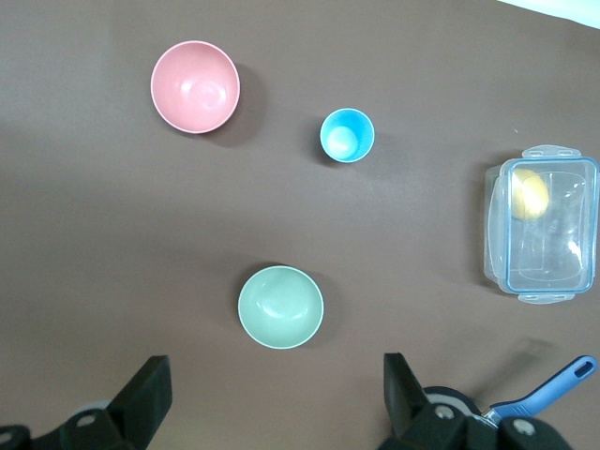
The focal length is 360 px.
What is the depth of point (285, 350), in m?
0.632
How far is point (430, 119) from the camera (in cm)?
58.7
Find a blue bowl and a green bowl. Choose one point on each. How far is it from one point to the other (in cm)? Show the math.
Blue bowl: at (347, 130), depth ≈ 58.5 cm
Green bowl: at (279, 307), depth ≈ 61.9 cm
Gap in the image plane ≈ 31.2 cm
Depth gap = 61.9 − 58.5 = 3.4 cm
Distance = √(gap in the image plane² + depth gap²) = √(31.2² + 3.4²) = 31.4 cm
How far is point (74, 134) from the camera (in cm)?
60.3
